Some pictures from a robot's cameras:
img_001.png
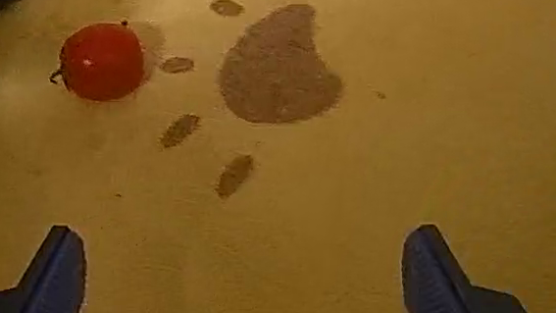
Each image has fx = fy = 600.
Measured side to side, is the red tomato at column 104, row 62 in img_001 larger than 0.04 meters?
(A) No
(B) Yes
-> A
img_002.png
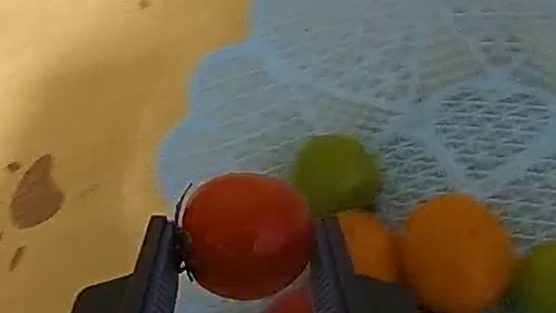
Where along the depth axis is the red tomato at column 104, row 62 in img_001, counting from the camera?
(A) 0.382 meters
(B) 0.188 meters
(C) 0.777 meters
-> B
